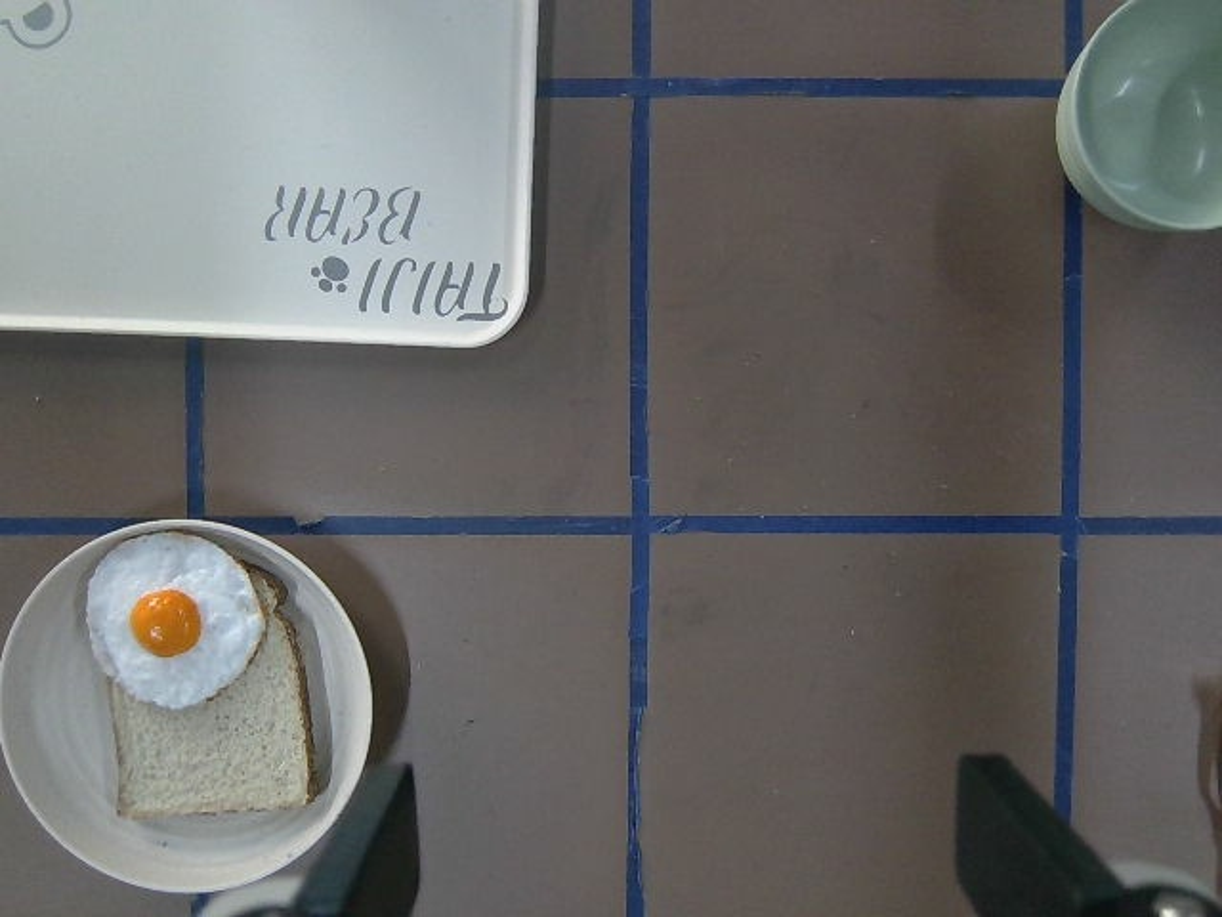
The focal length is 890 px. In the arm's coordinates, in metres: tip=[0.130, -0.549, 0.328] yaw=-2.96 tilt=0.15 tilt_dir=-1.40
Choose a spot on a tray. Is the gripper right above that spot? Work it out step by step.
Tray: at (294, 170)
Where the gripper would land: (640, 584)
Error right in the image ≈ -0.181 m
Error up in the image ≈ 0.228 m
Image right, in the arm's axes = (cos(yaw), sin(yaw)) = (cos(-2.96), sin(-2.96)) = (-0.984, -0.181)
Image up, in the arm's axes = (-sin(yaw), cos(yaw)) = (0.181, -0.984)
Move = error right × image right + error up × image up = -0.181 × (-0.984, -0.181) + 0.228 × (0.181, -0.984) = (0.219, -0.192) m
Target = tip + move = (0.130, -0.549) + (0.219, -0.192) = (0.349, -0.741) m
Distance to move = √(0.219² + (-0.192)²) = 0.291 m
Lined up (within 0.02 m)? 0.291 ≥ 0.02, so no
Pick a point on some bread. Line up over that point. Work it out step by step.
Bread: at (235, 753)
Where the gripper would land: (640, 584)
Error right in the image ≈ -0.219 m
Error up in the image ≈ -0.084 m
Image right, in the arm's axes = (cos(yaw), sin(yaw)) = (cos(-2.96), sin(-2.96)) = (-0.984, -0.181)
Image up, in the arm's axes = (-sin(yaw), cos(yaw)) = (0.181, -0.984)
Move = error right × image right + error up × image up = -0.219 × (-0.984, -0.181) + (-0.084) × (0.181, -0.984) = (0.200, 0.122) m
Target = tip + move = (0.130, -0.549) + (0.200, 0.122) = (0.330, -0.427) m
Distance to move = √(0.200² + 0.122²) = 0.234 m
Lined up already (within 0.02 m)? 0.234 ≥ 0.02, so no
